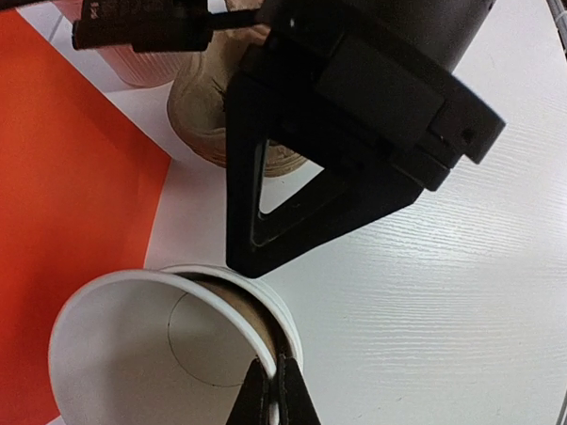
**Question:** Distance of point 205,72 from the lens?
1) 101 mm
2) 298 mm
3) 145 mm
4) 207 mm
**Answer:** 4

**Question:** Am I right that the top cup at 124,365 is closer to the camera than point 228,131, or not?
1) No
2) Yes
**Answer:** 1

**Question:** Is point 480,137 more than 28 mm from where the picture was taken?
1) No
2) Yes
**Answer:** 2

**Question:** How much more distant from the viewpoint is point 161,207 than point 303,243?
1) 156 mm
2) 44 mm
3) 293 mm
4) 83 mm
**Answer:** 1

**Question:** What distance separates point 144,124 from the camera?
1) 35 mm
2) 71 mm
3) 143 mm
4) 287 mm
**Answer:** 4

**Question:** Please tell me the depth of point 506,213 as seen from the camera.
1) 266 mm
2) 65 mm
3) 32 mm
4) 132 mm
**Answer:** 1

